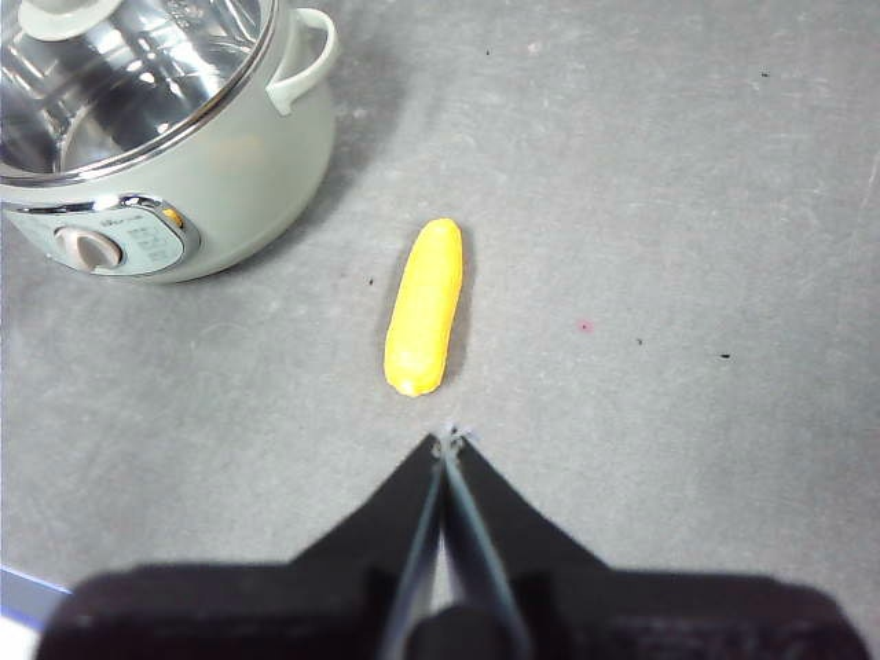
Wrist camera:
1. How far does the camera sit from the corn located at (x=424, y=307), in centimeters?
About 40.6 cm.
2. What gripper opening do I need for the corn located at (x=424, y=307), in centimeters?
4.3 cm
